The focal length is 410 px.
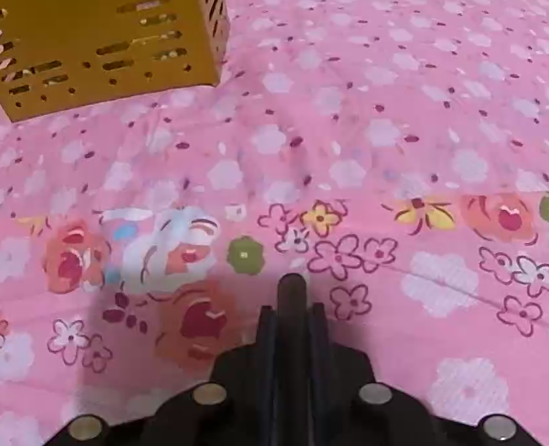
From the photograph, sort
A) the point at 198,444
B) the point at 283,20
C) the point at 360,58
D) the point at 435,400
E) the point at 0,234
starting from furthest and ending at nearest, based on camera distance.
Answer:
the point at 283,20, the point at 360,58, the point at 0,234, the point at 435,400, the point at 198,444

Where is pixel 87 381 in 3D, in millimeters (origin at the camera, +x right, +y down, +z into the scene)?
(-66, 56, 124)

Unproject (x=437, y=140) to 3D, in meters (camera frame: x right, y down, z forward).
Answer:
(0.072, -0.036, 0.166)

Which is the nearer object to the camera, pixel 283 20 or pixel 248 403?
pixel 248 403

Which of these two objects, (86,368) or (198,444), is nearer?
(198,444)

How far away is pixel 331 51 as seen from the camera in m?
0.215

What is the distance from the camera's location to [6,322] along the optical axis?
140mm

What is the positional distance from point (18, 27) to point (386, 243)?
0.718ft

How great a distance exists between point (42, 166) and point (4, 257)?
56 mm

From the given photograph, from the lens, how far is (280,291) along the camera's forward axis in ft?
0.422

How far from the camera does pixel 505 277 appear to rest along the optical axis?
126 millimetres

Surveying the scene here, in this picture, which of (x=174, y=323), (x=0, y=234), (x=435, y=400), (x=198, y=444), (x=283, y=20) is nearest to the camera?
(x=198, y=444)

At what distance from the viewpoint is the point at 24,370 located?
0.127 m

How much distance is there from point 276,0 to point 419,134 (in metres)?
0.167

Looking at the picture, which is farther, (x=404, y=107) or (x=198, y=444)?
(x=404, y=107)

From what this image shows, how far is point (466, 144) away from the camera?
163mm

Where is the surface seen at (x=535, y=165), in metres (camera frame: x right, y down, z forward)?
(0.115, -0.025, 0.151)

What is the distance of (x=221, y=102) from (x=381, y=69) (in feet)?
0.282

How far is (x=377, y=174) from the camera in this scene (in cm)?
15.9

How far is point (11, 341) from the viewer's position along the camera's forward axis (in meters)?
0.135

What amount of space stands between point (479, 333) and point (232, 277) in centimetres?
8.7

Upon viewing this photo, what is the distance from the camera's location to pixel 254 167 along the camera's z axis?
0.557 ft

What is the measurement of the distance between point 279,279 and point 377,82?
118 mm
